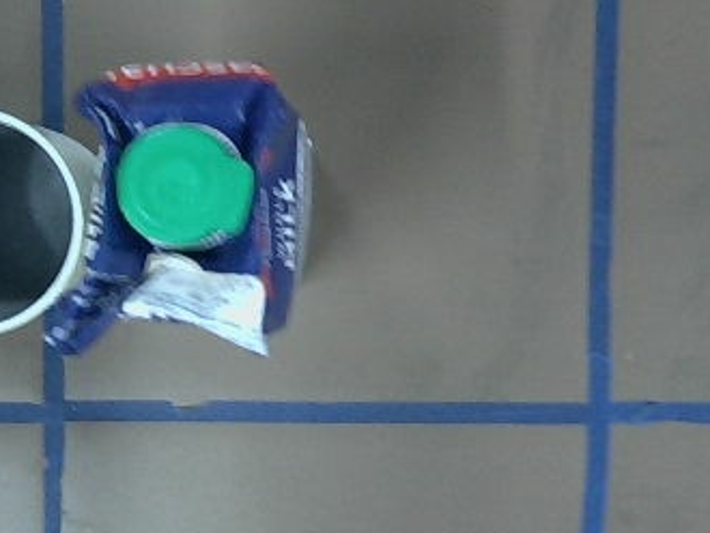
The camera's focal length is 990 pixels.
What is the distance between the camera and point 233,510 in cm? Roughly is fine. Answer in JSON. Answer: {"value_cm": 45}
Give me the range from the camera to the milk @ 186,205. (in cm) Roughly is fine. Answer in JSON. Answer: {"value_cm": 25}
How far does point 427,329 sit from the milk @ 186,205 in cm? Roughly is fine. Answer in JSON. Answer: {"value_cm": 22}
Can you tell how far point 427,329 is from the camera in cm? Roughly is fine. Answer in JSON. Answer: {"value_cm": 45}
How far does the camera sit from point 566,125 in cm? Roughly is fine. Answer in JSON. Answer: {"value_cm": 45}
